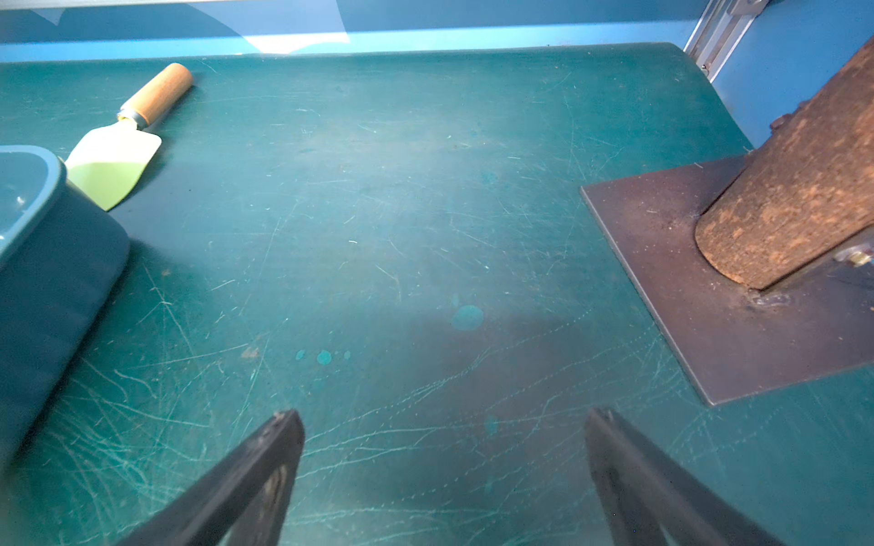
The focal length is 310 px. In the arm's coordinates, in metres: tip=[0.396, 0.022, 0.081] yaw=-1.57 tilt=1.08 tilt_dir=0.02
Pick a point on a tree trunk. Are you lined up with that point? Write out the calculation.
Tree trunk: at (794, 189)
Spot straight below the gripper: (443, 456)
Gap right in the picture ≈ 0.176 m
Gap up in the picture ≈ 0.101 m
Picture right, in the arm's axes = (cos(yaw), sin(yaw)) = (cos(-1.57), sin(-1.57)) = (0.001, -1.000)
Picture up, in the arm's axes = (-sin(yaw), cos(yaw)) = (1.000, 0.001)
Move = gap right * picture right + gap up * picture up = 0.176 * (0.001, -1.000) + 0.101 * (1.000, 0.001) = (0.101, -0.176) m
Goal = tip + move = (0.396, 0.022) + (0.101, -0.176) = (0.497, -0.154) m
Distance to move = sqrt(0.101^2 + (-0.176)^2) = 0.203 m
Lined up (within 0.02 m)? 0.203 >= 0.02, so no
